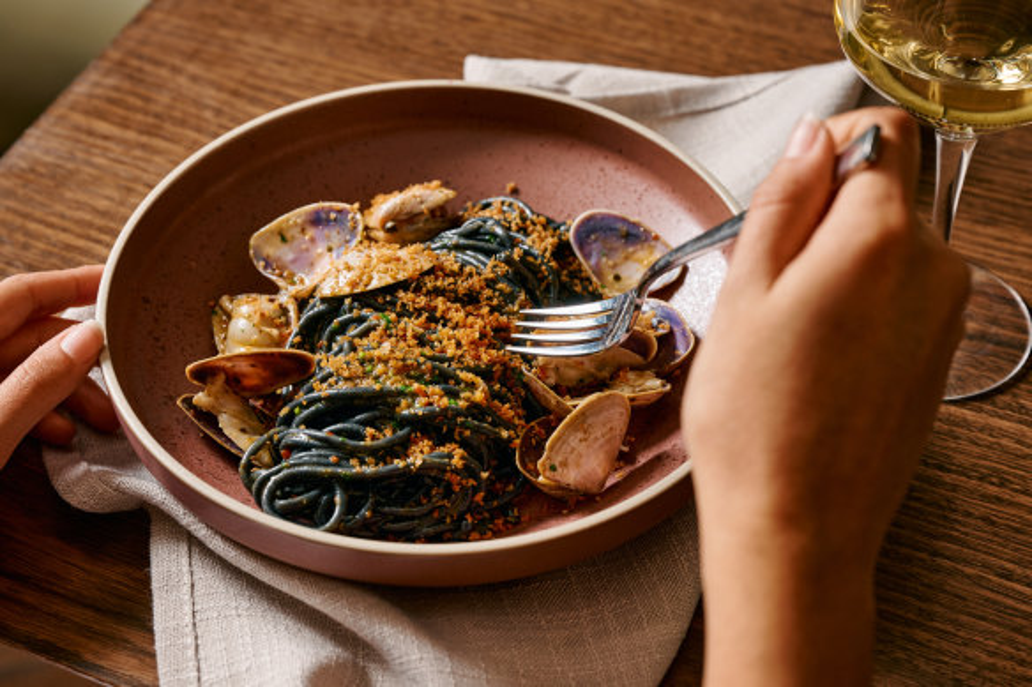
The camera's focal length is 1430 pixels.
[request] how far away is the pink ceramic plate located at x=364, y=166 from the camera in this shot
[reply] 60.5 cm
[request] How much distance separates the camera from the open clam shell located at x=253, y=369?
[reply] 51.4 cm
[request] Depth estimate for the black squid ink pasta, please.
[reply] 51.7 cm
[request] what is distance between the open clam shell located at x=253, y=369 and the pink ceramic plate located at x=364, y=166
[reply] 12.7 cm
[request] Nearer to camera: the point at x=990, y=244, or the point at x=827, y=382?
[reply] the point at x=827, y=382
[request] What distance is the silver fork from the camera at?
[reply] 52.8 cm
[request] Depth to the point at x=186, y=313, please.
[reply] 55.5 cm
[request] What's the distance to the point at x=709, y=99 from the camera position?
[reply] 66.1 cm
